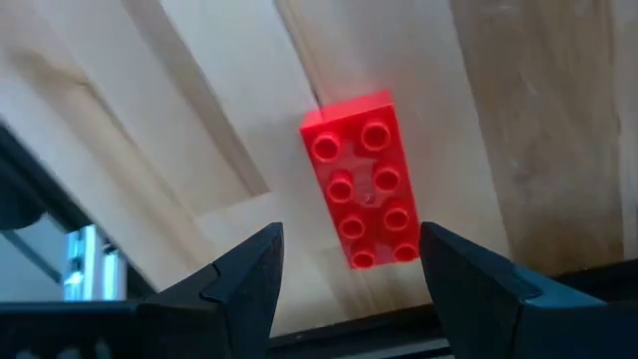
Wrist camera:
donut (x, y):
Not found.
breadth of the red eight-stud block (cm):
3
